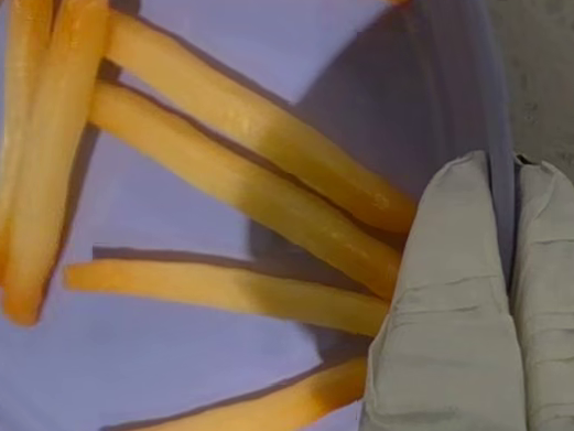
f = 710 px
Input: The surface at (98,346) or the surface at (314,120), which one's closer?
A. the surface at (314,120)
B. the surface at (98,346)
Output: A. the surface at (314,120)
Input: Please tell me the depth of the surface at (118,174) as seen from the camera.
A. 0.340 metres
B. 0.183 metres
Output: B. 0.183 metres
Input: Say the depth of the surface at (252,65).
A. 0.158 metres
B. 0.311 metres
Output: A. 0.158 metres
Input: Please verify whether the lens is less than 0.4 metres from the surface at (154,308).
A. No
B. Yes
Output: B. Yes
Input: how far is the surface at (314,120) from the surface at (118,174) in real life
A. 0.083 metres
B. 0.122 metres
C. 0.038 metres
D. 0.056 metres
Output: D. 0.056 metres
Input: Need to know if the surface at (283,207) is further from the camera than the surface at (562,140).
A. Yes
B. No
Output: A. Yes
